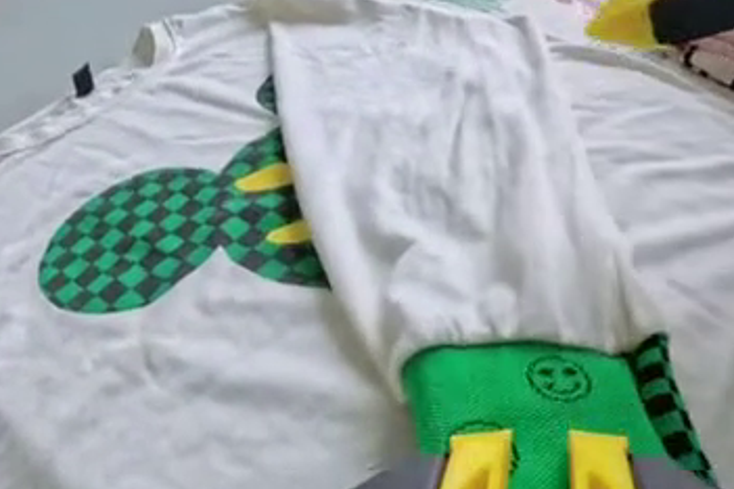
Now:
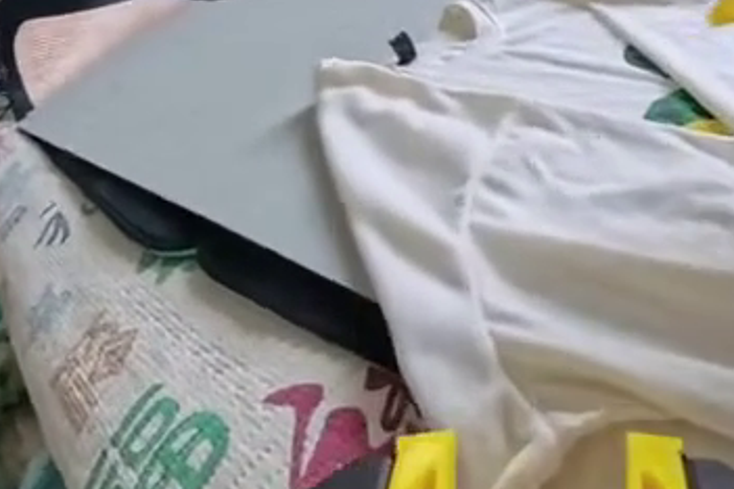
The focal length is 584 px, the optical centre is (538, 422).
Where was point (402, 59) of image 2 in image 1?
[80, 93]
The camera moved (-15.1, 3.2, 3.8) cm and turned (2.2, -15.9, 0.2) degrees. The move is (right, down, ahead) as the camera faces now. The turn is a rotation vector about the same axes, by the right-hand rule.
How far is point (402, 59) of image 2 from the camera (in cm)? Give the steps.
Same point in image 1: (80, 93)
Lens distortion: too large to triangulate
Estimated depth ~ 38.5 cm
